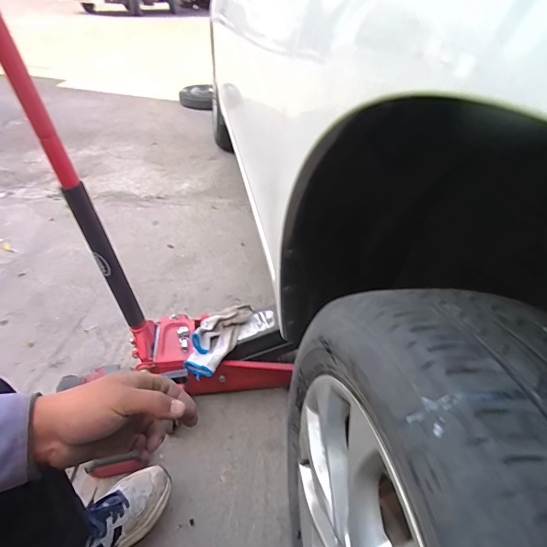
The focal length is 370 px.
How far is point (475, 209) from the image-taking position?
0.538m

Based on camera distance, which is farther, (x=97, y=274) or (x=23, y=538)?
(x=97, y=274)

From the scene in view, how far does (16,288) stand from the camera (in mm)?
1332

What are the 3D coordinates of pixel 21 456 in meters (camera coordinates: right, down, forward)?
(-0.214, 0.155, 0.315)

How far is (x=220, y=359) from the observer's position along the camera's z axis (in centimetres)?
88.0

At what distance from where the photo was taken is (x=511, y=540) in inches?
7.33

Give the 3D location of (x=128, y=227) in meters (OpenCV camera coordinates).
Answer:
(-0.661, -0.212, 1.700)

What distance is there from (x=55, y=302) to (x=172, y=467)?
0.749 metres

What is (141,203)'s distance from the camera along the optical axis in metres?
1.987

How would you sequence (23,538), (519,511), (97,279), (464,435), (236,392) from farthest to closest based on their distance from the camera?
(97,279) → (236,392) → (23,538) → (464,435) → (519,511)

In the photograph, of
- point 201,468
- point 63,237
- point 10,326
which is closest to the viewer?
point 201,468

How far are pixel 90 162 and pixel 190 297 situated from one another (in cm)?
164.0

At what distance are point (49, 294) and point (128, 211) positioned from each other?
68.6 centimetres

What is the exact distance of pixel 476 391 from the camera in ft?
0.783

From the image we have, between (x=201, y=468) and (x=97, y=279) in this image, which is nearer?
(x=201, y=468)

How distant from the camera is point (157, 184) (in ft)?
7.444

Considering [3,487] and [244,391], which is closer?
[3,487]

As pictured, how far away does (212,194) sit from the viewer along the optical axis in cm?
209.2

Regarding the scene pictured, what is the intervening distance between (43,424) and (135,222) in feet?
5.037

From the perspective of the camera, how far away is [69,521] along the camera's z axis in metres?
0.527

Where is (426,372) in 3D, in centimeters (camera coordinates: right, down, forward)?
(10.8, 7.0, 26.3)

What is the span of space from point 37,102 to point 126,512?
0.742m

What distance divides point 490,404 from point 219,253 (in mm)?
1386
